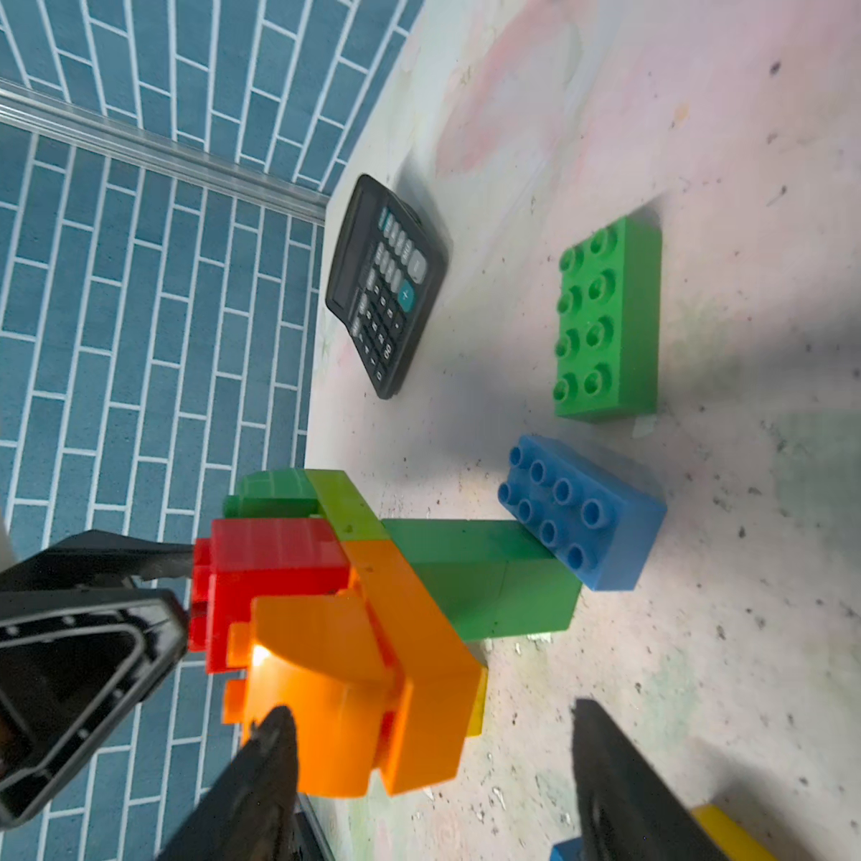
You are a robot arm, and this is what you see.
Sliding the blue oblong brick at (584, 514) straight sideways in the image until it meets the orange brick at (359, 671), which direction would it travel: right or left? left
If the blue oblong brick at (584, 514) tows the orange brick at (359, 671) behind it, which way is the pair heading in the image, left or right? right
